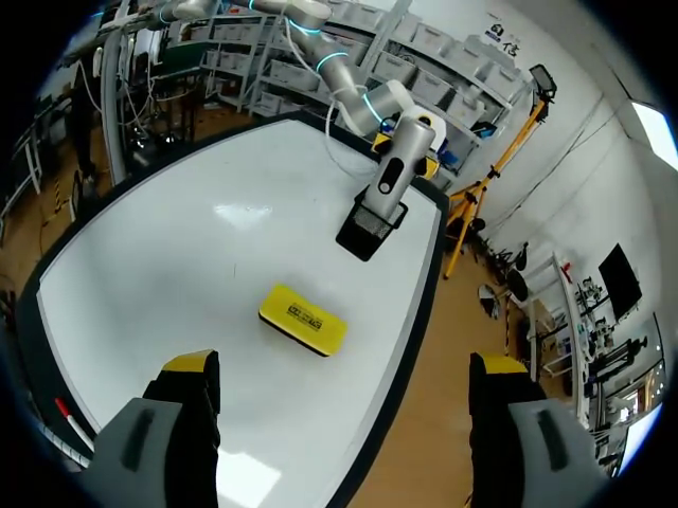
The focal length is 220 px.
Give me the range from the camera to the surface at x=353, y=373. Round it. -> 27 centimetres
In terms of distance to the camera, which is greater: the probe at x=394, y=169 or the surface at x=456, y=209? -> the surface at x=456, y=209
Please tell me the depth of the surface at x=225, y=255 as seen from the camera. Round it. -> 30 centimetres
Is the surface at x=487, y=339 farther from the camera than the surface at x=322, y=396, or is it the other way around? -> the surface at x=487, y=339
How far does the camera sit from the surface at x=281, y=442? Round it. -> 19 centimetres
